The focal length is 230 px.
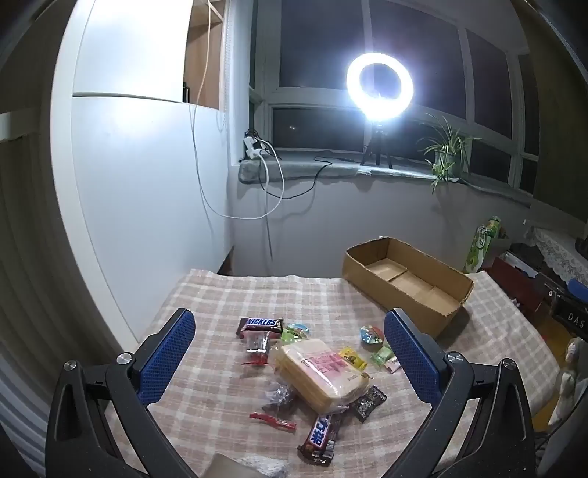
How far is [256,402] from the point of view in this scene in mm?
226

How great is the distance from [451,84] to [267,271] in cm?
187.7

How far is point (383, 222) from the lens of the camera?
803mm

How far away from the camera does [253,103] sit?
1175 millimetres

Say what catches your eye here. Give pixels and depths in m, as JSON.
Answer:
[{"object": "thin red wrapped stick", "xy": [273, 421], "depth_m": 0.195}, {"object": "pink label", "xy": [320, 371], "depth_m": 0.218}, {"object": "small black sachet", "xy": [369, 402], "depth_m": 0.213}]

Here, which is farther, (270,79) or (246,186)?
(270,79)

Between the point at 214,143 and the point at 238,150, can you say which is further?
the point at 238,150

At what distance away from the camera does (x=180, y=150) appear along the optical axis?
42.2 cm

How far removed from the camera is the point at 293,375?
0.23 m

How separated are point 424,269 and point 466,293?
0.12 meters

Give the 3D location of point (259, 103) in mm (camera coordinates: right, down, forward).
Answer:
(-192, -898, 1230)

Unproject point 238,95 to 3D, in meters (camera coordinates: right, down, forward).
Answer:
(-0.199, -0.579, 0.728)

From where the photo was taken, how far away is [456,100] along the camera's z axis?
1099mm

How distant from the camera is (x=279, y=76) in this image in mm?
1164

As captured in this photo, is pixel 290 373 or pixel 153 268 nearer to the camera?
pixel 290 373

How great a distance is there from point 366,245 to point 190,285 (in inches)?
15.42

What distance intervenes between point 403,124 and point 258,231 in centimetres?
126.4

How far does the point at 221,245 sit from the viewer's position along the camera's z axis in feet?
2.44
